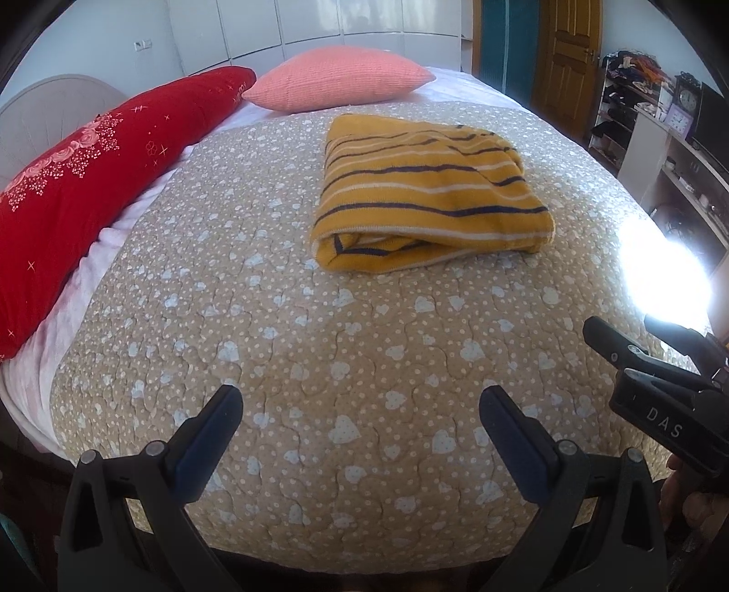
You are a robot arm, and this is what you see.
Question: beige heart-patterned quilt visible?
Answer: yes

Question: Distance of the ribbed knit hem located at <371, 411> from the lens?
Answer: ribbed knit hem not found

